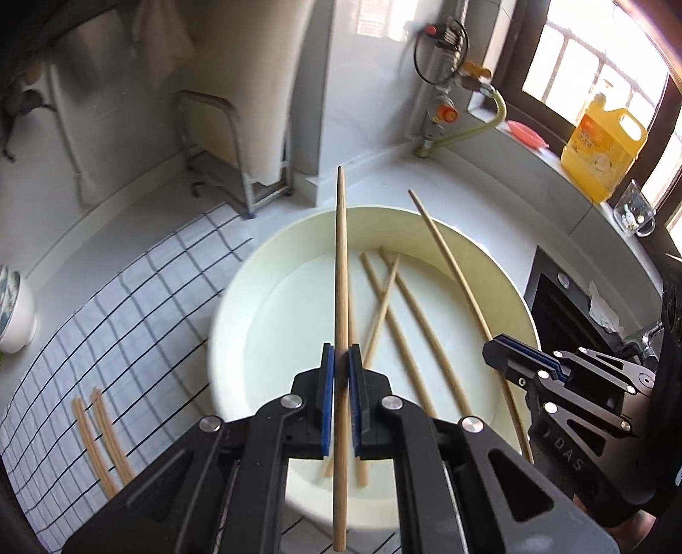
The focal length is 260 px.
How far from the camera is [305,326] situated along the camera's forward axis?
0.793 ft

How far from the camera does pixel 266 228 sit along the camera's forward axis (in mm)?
336

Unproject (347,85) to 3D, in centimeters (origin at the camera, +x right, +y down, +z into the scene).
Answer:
(0.9, -24.8, 25.4)

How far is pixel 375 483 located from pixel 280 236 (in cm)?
23.2

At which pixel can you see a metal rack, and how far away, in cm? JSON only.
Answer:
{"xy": [222, 144], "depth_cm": 27.8}

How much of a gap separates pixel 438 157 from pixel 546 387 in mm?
527

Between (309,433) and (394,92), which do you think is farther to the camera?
(394,92)

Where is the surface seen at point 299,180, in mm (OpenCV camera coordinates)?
(-60, -152, 354)

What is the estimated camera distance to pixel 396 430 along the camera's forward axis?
68 mm

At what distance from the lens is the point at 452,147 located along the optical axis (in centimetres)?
45.6

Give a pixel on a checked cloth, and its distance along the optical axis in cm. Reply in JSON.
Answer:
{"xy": [127, 307], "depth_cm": 24.1}

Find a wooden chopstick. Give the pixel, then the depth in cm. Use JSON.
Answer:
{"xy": [341, 264], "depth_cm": 15.0}

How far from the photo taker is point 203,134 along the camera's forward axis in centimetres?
30.2

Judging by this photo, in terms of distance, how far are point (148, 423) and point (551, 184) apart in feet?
2.338

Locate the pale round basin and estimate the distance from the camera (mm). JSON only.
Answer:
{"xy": [239, 298], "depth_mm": 206}

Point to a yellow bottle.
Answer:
(605, 149)

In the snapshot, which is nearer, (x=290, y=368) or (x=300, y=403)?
(x=300, y=403)

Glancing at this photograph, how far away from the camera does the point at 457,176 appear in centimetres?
47.7

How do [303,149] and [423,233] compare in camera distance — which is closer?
[423,233]

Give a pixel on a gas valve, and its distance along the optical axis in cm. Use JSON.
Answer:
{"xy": [448, 111], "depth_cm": 35.3}

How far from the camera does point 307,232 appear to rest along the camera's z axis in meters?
0.251

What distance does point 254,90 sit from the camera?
7.80 inches

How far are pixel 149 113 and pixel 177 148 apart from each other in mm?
95
